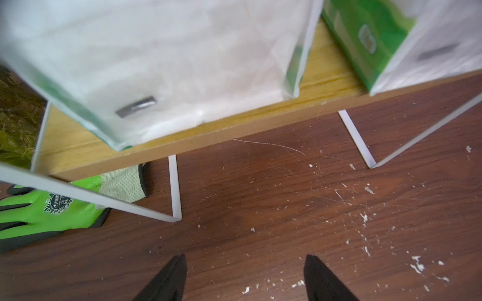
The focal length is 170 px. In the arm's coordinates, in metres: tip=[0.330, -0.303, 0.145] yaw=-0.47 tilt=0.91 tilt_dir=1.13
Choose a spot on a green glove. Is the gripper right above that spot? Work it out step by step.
Green glove: pixel (54, 214)
Going straight down, the gripper lands at: (244, 251)
Offset right in the picture ≈ -0.256 m
Offset up in the picture ≈ 0.040 m
Picture right, in the arm's axes = (cos(yaw), sin(yaw)) = (cos(-0.47), sin(-0.47)) = (0.892, -0.453)
Picture up, in the arm's axes = (-sin(yaw), cos(yaw)) = (0.453, 0.892)
Move = offset right · picture right + offset up · picture up = -0.256 · (0.892, -0.453) + 0.040 · (0.453, 0.892) = (-0.210, 0.152) m
New position = tip + move = (0.330, -0.303) + (-0.210, 0.152) = (0.120, -0.151) m
Distance to move = √((-0.210)² + 0.152²) = 0.259 m
Lined up (within 0.02 m)? 0.259 ≥ 0.02, so no
